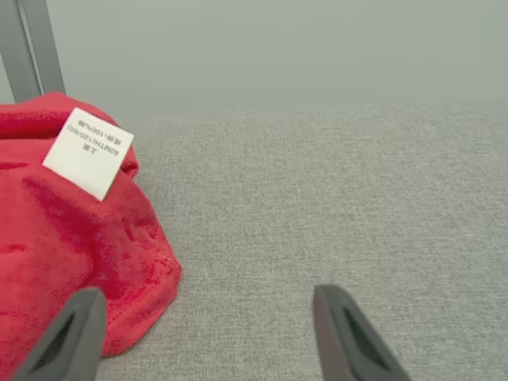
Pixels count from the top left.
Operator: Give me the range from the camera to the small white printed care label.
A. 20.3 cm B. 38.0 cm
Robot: A
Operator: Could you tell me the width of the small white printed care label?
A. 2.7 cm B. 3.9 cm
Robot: A
